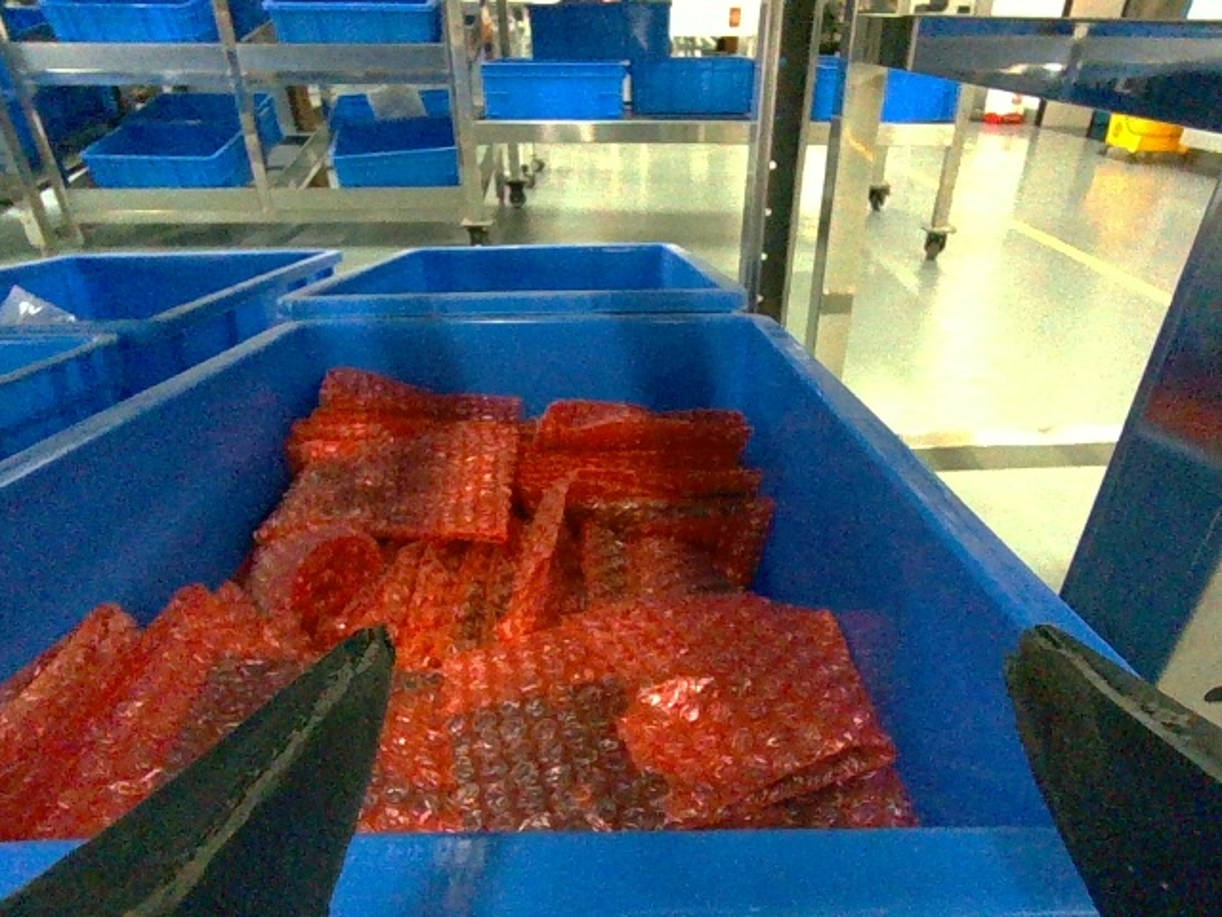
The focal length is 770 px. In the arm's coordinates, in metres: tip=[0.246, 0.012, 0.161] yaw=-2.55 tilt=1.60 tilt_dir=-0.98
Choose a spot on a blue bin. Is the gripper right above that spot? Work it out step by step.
Blue bin: at (138, 505)
Spot straight below the gripper: (677, 875)
Gap right in the image ~ -0.235 m
Gap up in the image ~ 0.219 m
Image right, in the arm's axes = (cos(yaw), sin(yaw)) = (cos(-2.55), sin(-2.55)) = (-0.830, -0.558)
Image up, in the arm's axes = (-sin(yaw), cos(yaw)) = (0.558, -0.830)
Move = gap right * image right + gap up * image up = -0.235 * (-0.830, -0.558) + 0.219 * (0.558, -0.830) = (0.317, -0.051) m
New position = tip + move = (0.246, 0.012) + (0.317, -0.051) = (0.563, -0.039) m
Distance to move = sqrt(0.317**2 + (-0.051)**2) = 0.321 m
Lined up (within 0.02 m)? 0.321 >= 0.02, so no
